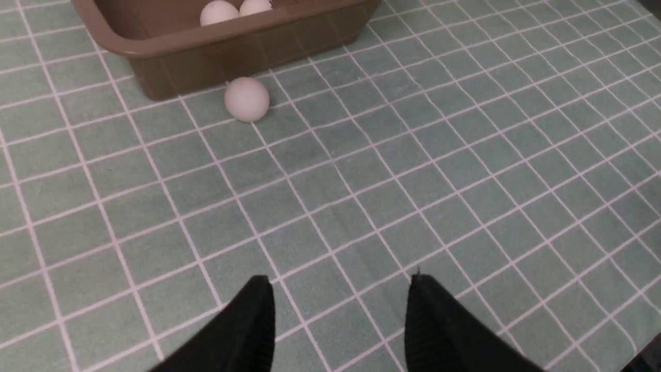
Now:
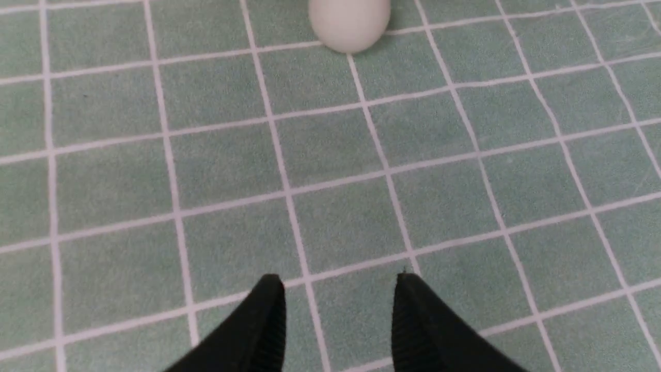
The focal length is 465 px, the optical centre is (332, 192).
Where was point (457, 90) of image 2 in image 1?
[314, 130]
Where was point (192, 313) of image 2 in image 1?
[201, 263]
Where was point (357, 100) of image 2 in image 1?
[262, 145]
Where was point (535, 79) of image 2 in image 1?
[354, 118]
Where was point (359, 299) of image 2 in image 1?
[286, 240]
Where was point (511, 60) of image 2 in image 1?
[340, 110]
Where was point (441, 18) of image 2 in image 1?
[297, 95]
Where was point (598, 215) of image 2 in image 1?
[398, 178]
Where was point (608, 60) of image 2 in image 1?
[390, 101]
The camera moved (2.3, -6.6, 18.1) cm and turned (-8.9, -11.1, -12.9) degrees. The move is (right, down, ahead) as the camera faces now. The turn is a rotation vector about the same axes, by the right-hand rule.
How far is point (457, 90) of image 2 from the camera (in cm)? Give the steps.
Same point in image 1: (314, 130)
Lens distortion: small
Corrected for the turn = (314, 130) rotated by (8.9, 11.1, 12.9) degrees = (429, 61)
Parallax in y = 61 − 90 = -29 px
Pixels from centre = 61 − 192 = -131 px
Depth = (focal length × move down − pixels from centre × move ahead) ÷ parallax = (465 × (-6.6) − (-131) × 18.1) ÷ (-29) = (-3069 − (-2371.1)) ÷ (-29) = -697.9 ÷ (-29) = 24.1 cm
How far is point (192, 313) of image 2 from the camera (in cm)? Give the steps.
Same point in image 1: (201, 263)
Lens distortion: small
Corrected for the turn = (201, 263) rotated by (8.9, 11.1, 12.9) degrees = (290, 170)
Parallax in y = 170 − 313 = -143 px
Pixels from centre = 170 − 192 = -22 px
Depth = (focal length × move down − pixels from centre × move ahead) ÷ parallax = (465 × (-6.6) − (-22) × 18.1) ÷ (-143) = (-3069 − (-398.2)) ÷ (-143) = -2670.8 ÷ (-143) = 18.7 cm
